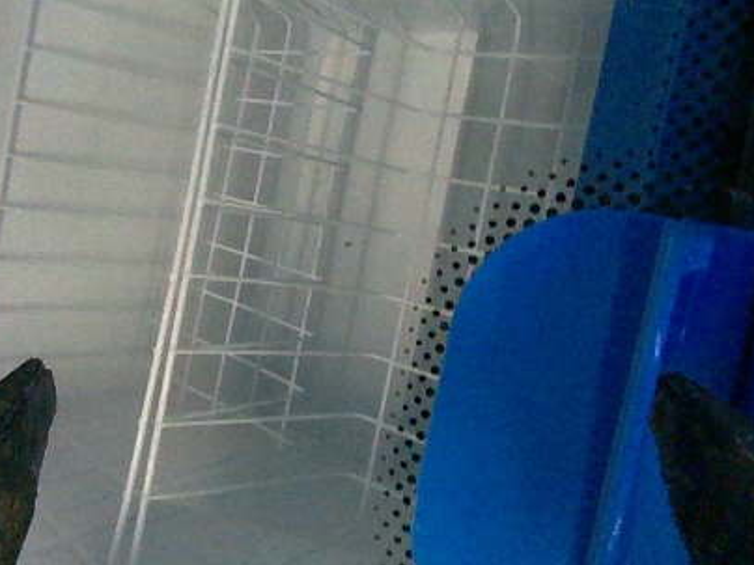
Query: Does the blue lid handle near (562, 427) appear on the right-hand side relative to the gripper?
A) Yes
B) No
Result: A
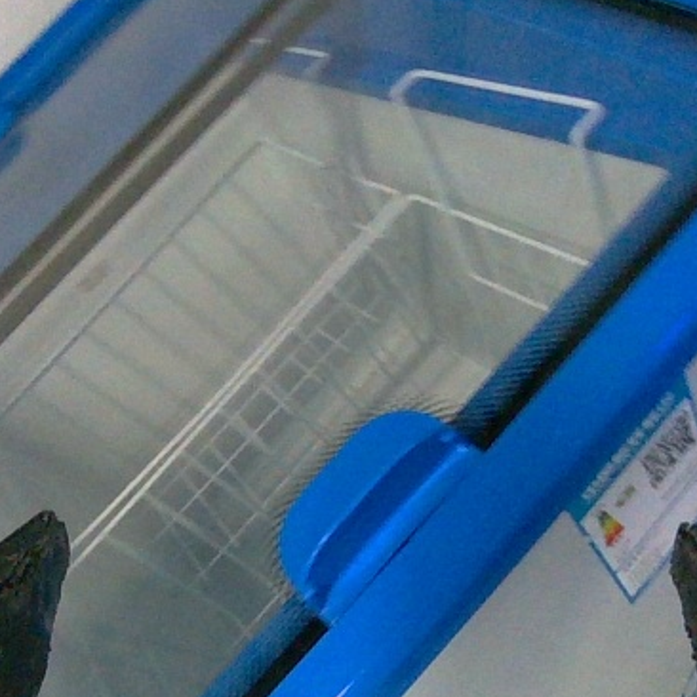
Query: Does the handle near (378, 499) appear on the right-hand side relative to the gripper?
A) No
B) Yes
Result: B
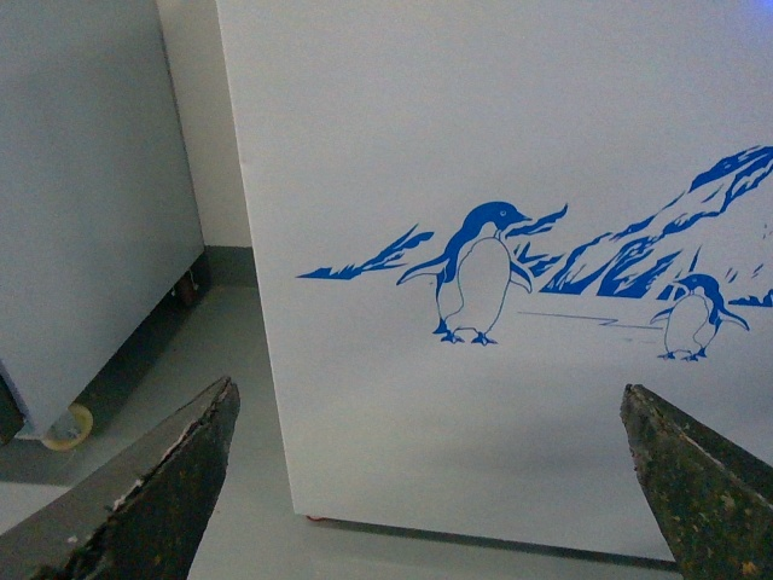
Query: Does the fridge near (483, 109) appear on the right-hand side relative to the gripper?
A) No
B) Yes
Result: B
